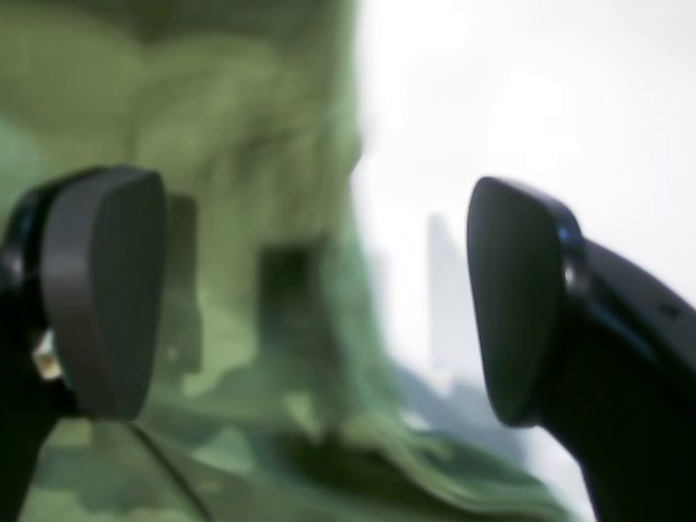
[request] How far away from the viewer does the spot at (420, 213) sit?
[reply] 0.172m.
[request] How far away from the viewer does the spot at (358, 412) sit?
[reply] 0.147m.
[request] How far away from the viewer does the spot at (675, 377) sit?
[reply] 0.067m.
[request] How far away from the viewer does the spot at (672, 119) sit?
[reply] 0.173m.
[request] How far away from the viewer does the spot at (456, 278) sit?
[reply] 0.175m.
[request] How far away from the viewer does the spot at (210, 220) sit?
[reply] 0.139m.
